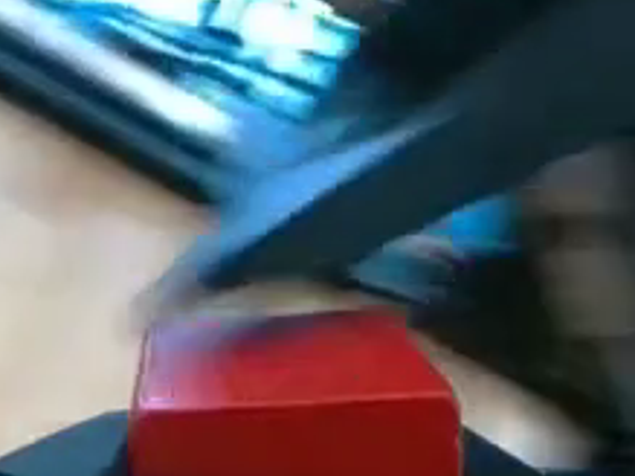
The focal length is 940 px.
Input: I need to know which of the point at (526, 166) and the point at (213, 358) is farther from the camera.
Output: the point at (526, 166)
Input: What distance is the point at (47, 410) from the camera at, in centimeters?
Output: approx. 36.0 centimeters
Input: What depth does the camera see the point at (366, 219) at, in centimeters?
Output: approx. 12.9 centimeters
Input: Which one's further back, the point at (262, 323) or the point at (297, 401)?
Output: the point at (262, 323)
